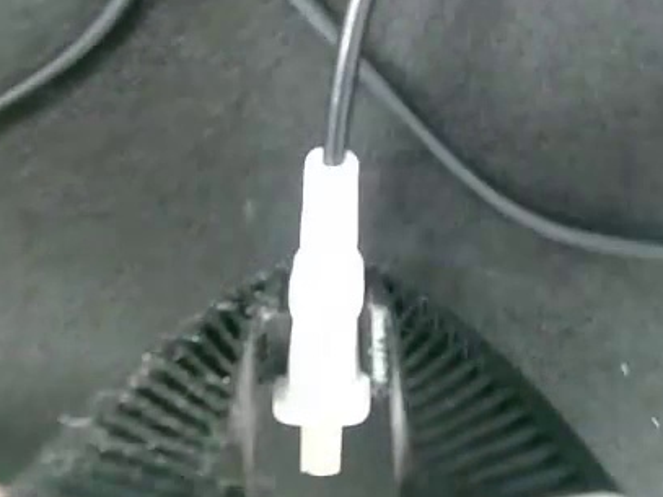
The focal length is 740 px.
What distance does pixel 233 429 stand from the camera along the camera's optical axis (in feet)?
0.321

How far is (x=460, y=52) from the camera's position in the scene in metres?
0.129

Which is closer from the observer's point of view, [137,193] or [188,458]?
[188,458]

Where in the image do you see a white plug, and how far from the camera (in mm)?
[324, 243], 124 mm

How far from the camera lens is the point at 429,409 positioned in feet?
0.323

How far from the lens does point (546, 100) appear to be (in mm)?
132

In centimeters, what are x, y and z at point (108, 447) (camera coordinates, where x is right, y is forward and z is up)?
(-2.7, 9.4, -2.4)

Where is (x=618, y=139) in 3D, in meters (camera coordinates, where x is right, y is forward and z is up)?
(0.053, 0.135, 0.020)

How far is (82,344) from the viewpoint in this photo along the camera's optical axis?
0.569 feet

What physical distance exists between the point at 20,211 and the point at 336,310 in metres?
0.074

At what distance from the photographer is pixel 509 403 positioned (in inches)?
3.86

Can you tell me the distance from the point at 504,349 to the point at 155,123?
8.8 cm

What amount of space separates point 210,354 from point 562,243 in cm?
7.7

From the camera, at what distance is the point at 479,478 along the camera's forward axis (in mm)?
88

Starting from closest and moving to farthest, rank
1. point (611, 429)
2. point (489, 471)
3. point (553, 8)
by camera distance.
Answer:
point (489, 471), point (553, 8), point (611, 429)

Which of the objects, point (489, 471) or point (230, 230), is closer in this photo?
point (489, 471)

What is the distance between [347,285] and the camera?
125 mm

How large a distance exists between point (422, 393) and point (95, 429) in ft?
0.138
